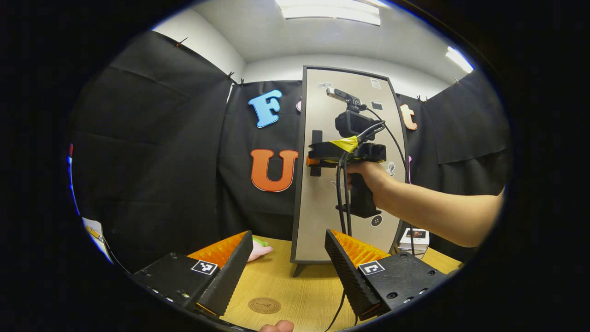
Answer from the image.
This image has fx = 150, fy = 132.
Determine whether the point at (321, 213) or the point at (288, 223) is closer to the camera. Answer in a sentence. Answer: It looks like the point at (321, 213) is nearer.
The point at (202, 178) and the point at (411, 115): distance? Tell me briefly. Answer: Straight line: 1.829 m.
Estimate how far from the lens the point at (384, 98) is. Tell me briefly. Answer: 0.458 m or so.
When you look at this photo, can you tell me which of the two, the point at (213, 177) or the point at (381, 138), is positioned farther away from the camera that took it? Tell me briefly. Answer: Looks like the point at (213, 177).
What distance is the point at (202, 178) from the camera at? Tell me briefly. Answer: Maybe 0.881 m.
